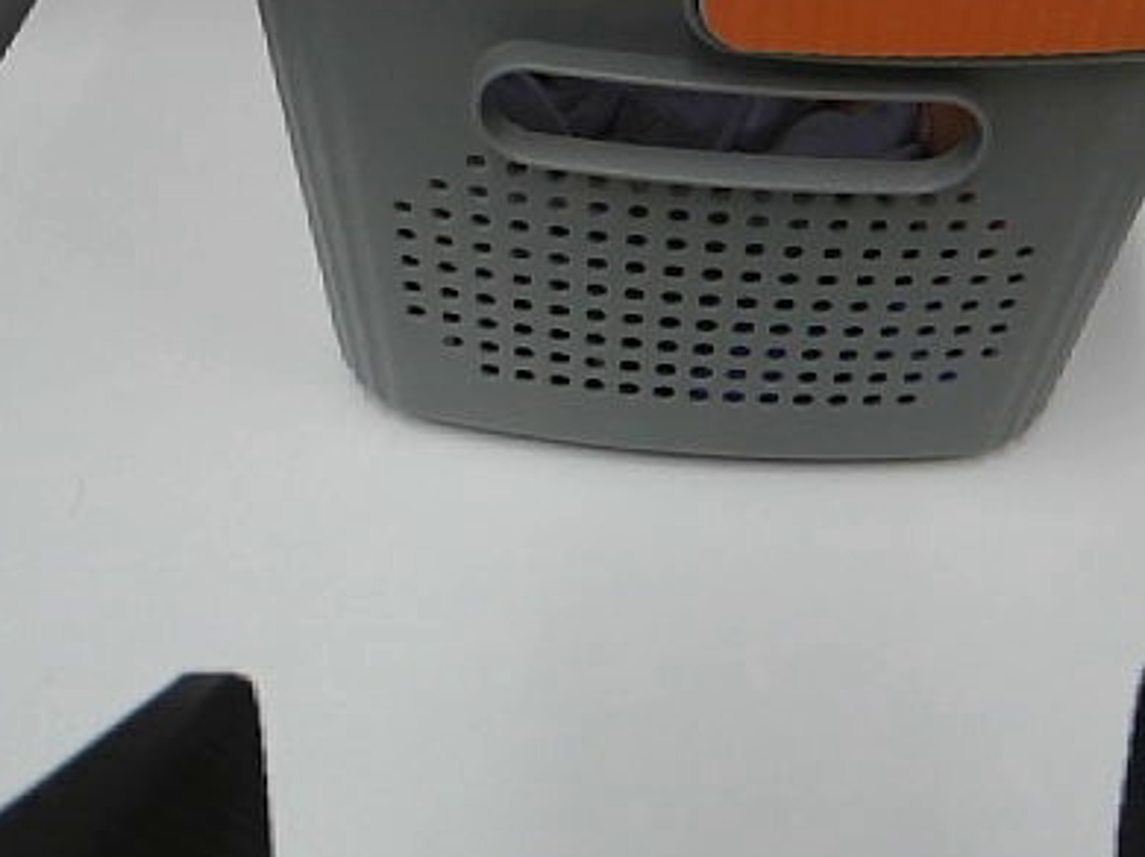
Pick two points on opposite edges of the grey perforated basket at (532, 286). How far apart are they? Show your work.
True size ≈ 23.5 cm
Opposite edges: (262, 11), (1074, 337)
Size in pixels = √((1074 − 262)² + (337 − 11)²) = 875 px
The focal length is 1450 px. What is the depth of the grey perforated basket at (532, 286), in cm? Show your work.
Distance from the camera = focal length × true size ÷ size in pixels = 1450 × 23.5 ÷ 875 = 38.9 cm
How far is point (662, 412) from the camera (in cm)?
43.1
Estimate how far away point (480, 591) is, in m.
0.420
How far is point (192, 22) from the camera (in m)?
0.585
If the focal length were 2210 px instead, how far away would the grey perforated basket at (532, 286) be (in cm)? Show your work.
Distance from the camera = focal length × true size ÷ size in pixels = 2210 × 23.5 ÷ 875 = 59.4 cm
